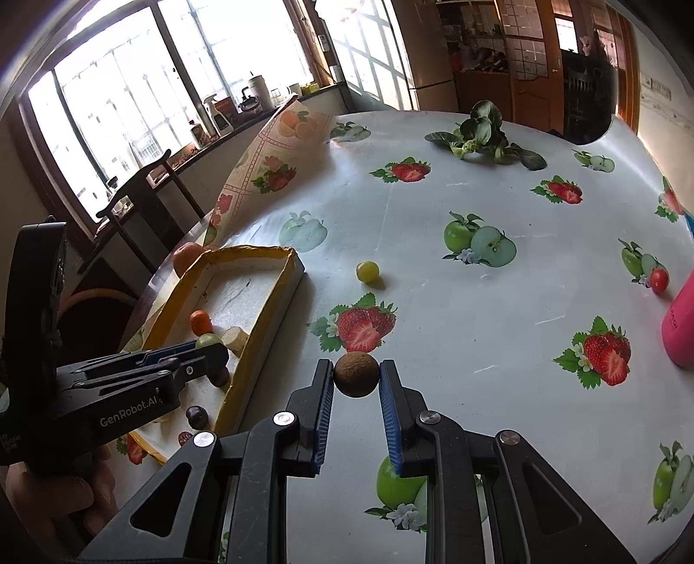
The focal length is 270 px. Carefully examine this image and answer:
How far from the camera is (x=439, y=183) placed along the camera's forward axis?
355mm

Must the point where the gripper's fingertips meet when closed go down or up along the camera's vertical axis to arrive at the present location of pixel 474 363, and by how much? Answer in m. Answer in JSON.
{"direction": "down", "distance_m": 0.020}

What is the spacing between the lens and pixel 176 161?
3.356 feet

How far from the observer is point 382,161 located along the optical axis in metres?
0.410

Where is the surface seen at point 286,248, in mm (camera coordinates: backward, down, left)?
(-329, -64, 86)

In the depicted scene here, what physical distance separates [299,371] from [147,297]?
1.819 ft

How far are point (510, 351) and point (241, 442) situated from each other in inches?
8.74

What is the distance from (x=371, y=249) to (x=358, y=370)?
9.57 inches

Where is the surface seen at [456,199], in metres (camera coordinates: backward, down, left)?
(-0.332, -0.137, -0.142)

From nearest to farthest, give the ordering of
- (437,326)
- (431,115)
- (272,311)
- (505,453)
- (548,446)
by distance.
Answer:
1. (505,453)
2. (548,446)
3. (437,326)
4. (272,311)
5. (431,115)

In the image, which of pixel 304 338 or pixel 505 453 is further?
pixel 304 338

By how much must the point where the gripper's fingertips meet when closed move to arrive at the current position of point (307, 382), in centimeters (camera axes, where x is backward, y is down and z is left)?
(-11.9, 4.5, 4.6)

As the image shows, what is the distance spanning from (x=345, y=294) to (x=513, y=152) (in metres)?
0.379

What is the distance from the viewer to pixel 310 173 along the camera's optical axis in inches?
17.92

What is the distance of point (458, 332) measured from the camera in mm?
238

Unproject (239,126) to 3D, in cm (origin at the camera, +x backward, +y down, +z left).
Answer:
(-113.8, -94.1, 62.3)

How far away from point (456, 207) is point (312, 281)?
0.705ft

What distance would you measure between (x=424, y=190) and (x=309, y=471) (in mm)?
374

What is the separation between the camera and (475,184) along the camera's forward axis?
34.1 cm

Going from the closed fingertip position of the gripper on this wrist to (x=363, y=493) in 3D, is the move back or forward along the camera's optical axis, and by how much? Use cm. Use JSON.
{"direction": "forward", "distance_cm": 3.5}

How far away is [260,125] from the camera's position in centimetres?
117.3

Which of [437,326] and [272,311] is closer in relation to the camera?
[437,326]

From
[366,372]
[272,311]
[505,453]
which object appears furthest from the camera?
[272,311]

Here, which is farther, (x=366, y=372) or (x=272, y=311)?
(x=272, y=311)

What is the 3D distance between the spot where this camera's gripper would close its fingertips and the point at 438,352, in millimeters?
128

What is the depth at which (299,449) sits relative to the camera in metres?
0.068

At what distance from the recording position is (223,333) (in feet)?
1.047
